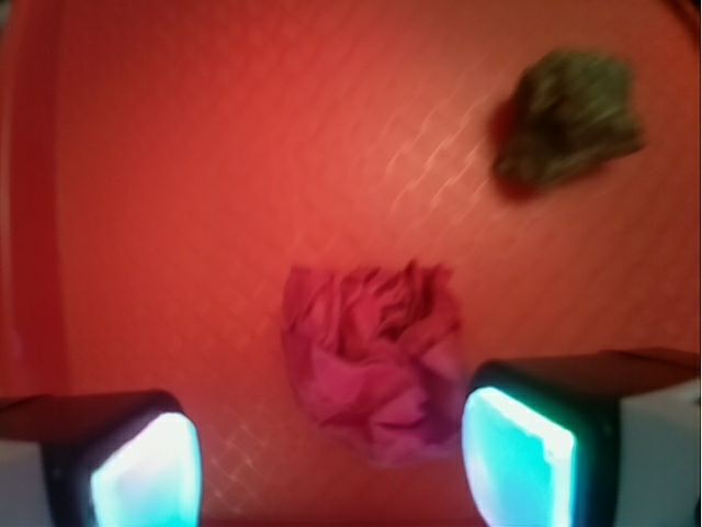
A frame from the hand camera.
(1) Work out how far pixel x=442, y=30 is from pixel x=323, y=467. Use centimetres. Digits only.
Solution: 14.2
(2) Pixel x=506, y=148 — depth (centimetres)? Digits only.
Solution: 10.5
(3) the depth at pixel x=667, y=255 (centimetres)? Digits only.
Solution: 10.3
